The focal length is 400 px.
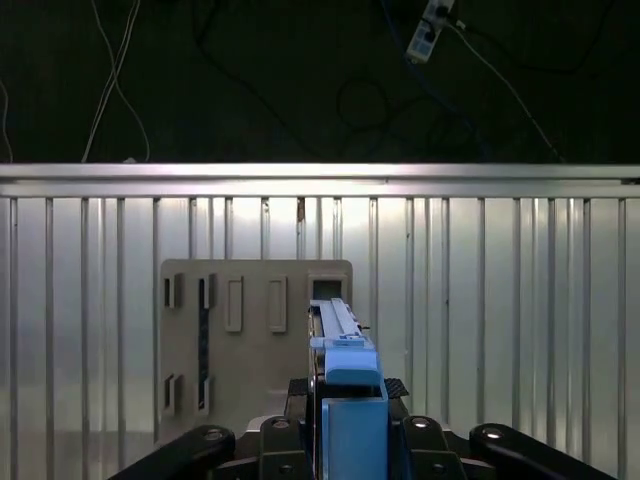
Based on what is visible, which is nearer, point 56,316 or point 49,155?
point 56,316

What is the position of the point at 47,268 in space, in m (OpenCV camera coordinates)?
(-0.302, 0.027, 0.440)

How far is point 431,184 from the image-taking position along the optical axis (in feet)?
1.445

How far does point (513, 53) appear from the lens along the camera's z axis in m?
1.282

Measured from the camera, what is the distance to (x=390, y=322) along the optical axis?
440 millimetres

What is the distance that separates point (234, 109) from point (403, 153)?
22.30 inches

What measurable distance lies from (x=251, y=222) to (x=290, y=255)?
56 millimetres

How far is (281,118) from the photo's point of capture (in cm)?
128.5

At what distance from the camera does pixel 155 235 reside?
1.444 ft

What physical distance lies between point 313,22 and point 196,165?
3.473ft

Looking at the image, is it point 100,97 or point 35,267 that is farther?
point 100,97

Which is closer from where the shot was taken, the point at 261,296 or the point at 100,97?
the point at 261,296

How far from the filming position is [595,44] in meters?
1.288

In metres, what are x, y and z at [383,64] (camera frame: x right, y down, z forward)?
(0.213, -0.582, 1.279)

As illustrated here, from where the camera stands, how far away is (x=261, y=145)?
1287 millimetres

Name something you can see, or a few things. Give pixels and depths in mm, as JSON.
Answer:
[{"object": "disk", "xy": [340, 324], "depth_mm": 183}, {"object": "fixture block", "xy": [251, 341], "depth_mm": 430}]

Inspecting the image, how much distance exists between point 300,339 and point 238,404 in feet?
0.323

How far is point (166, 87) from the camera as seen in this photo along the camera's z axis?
1.286 metres
